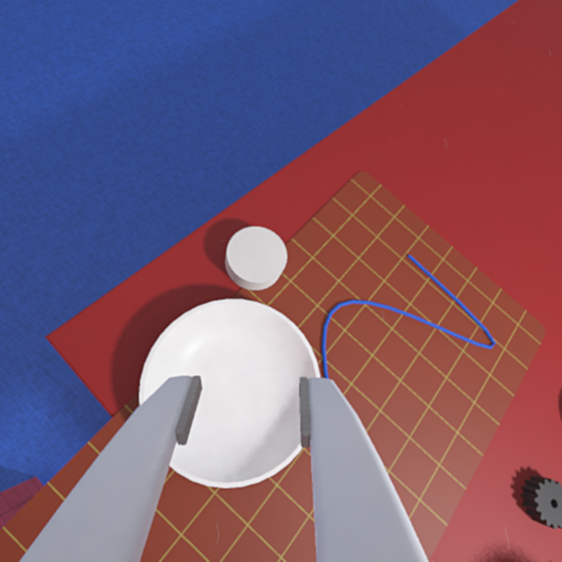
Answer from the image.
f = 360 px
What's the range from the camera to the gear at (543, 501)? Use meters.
Depth: 0.310 m.

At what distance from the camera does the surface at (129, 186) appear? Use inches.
Maybe 42.7 in.

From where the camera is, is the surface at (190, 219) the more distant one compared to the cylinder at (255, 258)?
Yes.

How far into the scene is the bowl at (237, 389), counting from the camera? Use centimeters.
29.7 cm or so.

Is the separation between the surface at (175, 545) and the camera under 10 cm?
No.

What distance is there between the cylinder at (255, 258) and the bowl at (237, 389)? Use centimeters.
11.2 cm

